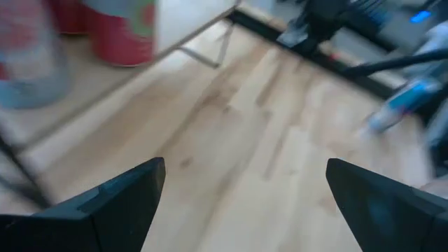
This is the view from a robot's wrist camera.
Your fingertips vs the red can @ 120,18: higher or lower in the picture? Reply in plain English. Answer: In the picture, the fingertips appear lower than the red can @ 120,18.
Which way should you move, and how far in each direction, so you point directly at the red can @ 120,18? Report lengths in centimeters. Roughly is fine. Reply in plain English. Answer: 10 centimeters to the left and 8 centimeters up to line up with the red can @ 120,18.
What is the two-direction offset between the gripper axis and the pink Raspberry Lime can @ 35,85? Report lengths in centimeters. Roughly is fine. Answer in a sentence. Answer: It needs 15 centimeters to the left and 3 centimeters up.
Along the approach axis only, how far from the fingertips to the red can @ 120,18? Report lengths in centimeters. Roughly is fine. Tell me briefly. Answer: 11 centimeters along the approach axis.
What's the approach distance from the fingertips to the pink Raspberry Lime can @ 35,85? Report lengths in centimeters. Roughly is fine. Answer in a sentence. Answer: The pink Raspberry Lime can @ 35,85 is 7 centimeters ahead.
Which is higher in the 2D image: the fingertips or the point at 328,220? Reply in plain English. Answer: In the 2D image, the fingertips appear higher than the point at 328,220.
